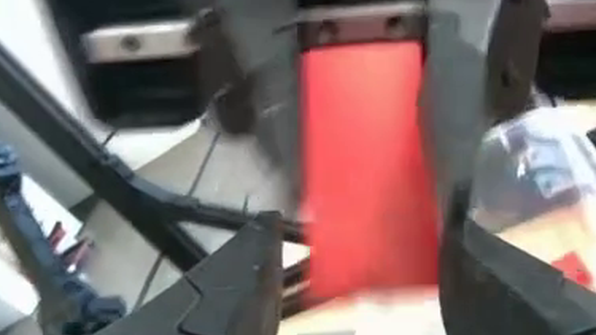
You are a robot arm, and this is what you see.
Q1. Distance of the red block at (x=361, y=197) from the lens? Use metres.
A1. 0.112 metres

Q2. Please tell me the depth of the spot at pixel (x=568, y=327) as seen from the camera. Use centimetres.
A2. 6.1 centimetres

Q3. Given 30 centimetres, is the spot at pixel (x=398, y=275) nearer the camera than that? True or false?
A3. true

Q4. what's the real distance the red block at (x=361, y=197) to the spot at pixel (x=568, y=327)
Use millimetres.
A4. 56 millimetres

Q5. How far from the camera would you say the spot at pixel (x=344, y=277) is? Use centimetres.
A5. 10.8 centimetres

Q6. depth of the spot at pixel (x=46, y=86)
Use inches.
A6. 21.8 inches

